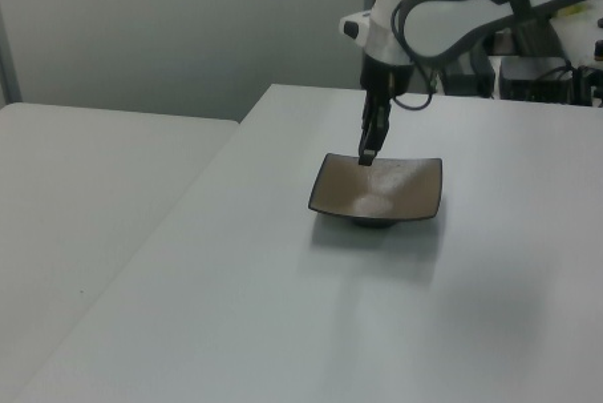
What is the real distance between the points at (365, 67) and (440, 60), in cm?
18.4
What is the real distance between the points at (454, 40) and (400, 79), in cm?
18.7
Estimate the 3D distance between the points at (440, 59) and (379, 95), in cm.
18.1
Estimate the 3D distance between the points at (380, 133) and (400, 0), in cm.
19.8
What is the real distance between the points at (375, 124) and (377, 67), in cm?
8.2
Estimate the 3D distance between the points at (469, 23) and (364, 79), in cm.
24.2
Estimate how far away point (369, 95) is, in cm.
125.6
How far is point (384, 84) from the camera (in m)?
1.19
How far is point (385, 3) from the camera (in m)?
1.12
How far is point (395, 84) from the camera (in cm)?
119.2
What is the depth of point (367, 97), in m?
1.26
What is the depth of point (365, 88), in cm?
121.4
